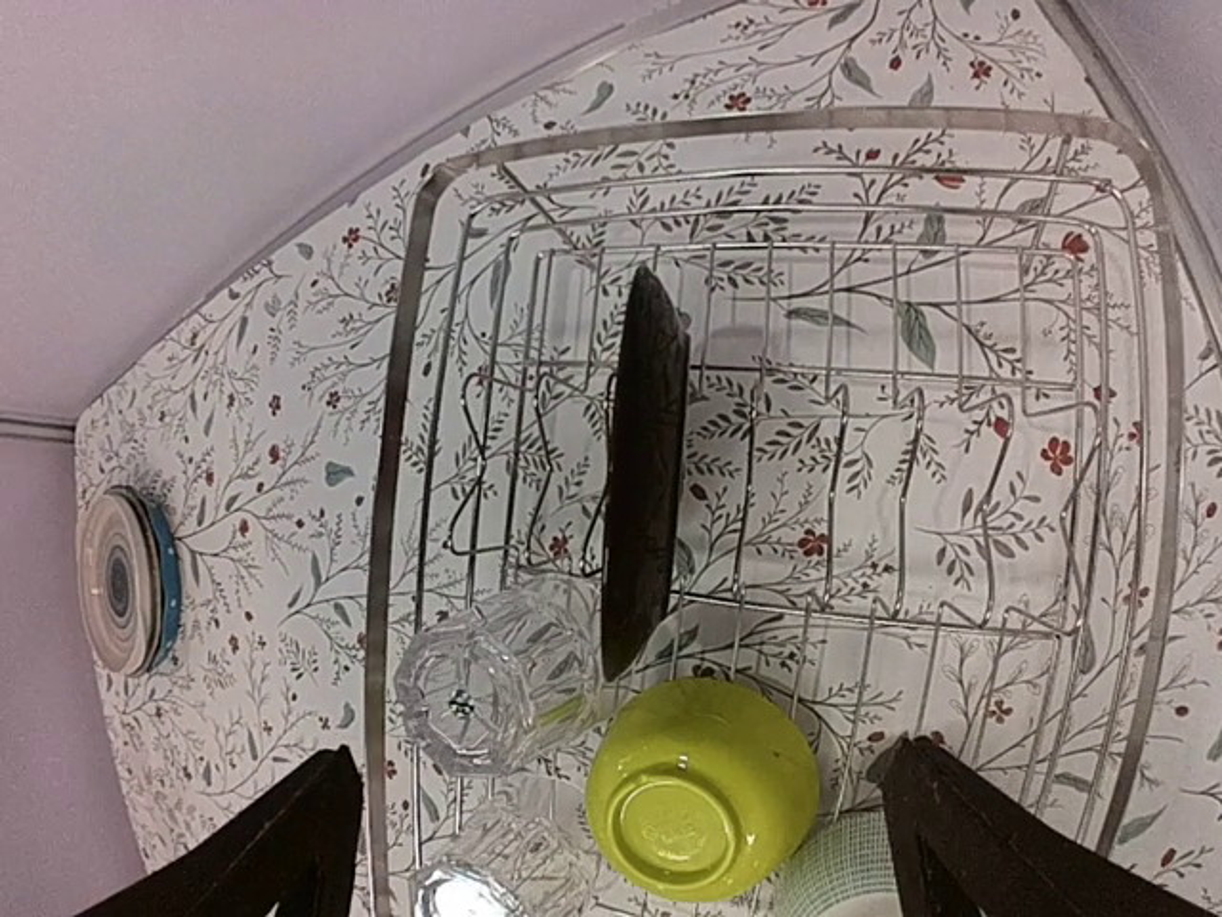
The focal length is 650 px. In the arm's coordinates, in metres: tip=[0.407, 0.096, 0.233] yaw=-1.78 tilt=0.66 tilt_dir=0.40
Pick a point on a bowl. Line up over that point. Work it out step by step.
Bowl: at (701, 791)
Spot straight below the gripper: (814, 597)
Offset right in the image ≈ -0.033 m
Offset up in the image ≈ -0.070 m
Image right, in the arm's axes = (cos(yaw), sin(yaw)) = (cos(-1.78), sin(-1.78)) = (-0.208, -0.978)
Image up, in the arm's axes = (-sin(yaw), cos(yaw)) = (0.978, -0.208)
Move = offset right × image right + offset up × image up = -0.033 × (-0.208, -0.978) + (-0.070) × (0.978, -0.208) = (-0.062, 0.047) m
New position = tip + move = (0.407, 0.096) + (-0.062, 0.047) = (0.345, 0.143) m
Distance to move = √((-0.062)² + 0.047²) = 0.078 m
Lined up before moving (within 0.02 m)? 0.078 ≥ 0.02, so no
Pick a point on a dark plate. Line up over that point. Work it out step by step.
Dark plate: at (646, 323)
Spot straight below the gripper: (814, 597)
Offset right in the image ≈ -0.032 m
Offset up in the image ≈ 0.103 m
Image right, in the arm's axes = (cos(yaw), sin(yaw)) = (cos(-1.78), sin(-1.78)) = (-0.208, -0.978)
Image up, in the arm's axes = (-sin(yaw), cos(yaw)) = (0.978, -0.208)
Move = offset right × image right + offset up × image up = -0.032 × (-0.208, -0.978) + 0.103 × (0.978, -0.208) = (0.107, 0.010) m
New position = tip + move = (0.407, 0.096) + (0.107, 0.010) = (0.514, 0.106) m
Distance to move = √(0.107² + 0.010²) = 0.107 m
Lined up before moving (within 0.02 m)? 0.107 ≥ 0.02, so no
